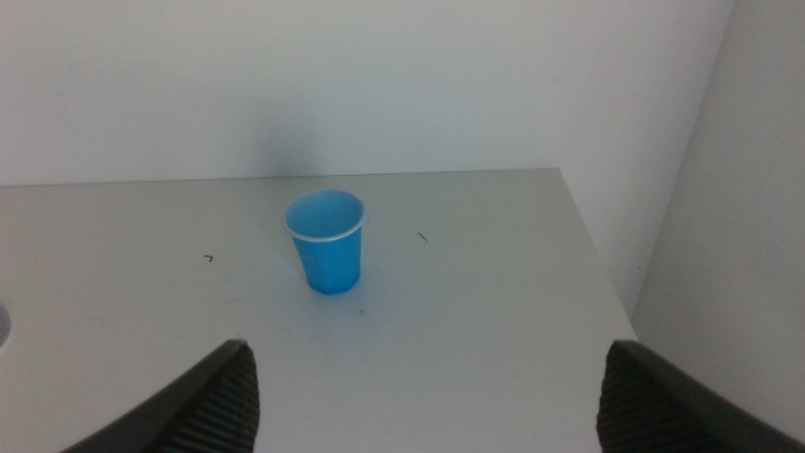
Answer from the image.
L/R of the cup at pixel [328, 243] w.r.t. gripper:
Left.
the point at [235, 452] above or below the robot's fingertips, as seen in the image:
Below.
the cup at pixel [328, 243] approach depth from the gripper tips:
33cm.
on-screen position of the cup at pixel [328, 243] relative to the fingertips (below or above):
Above.
